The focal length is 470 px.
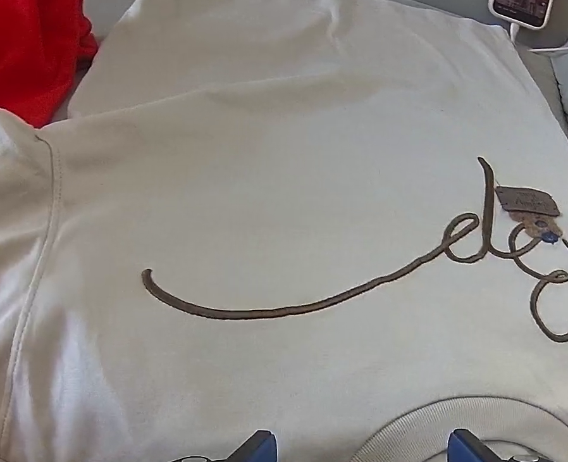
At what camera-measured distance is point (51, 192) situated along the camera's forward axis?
0.707ft

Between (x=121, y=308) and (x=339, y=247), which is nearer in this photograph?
(x=121, y=308)

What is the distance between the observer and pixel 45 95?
294 millimetres

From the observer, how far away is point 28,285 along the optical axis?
17.7 centimetres

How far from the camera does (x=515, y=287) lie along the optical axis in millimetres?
231

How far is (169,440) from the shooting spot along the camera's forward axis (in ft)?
0.504

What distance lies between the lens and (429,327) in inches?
7.99

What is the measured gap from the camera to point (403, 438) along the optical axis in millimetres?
166

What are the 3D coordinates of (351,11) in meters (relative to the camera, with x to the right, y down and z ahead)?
(0.061, -0.236, 0.460)

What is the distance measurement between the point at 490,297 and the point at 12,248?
0.760 feet

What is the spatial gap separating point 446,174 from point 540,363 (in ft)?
0.469

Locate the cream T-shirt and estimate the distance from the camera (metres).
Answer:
[266, 185], 0.255 metres

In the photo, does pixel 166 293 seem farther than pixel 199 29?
No

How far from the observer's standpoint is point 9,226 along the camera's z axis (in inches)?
7.65

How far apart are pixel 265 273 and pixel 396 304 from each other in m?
0.062

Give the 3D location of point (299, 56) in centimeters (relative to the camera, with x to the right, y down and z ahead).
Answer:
(0.8, -14.9, 38.2)

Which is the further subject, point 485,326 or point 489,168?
point 489,168

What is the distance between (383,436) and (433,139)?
0.229 meters
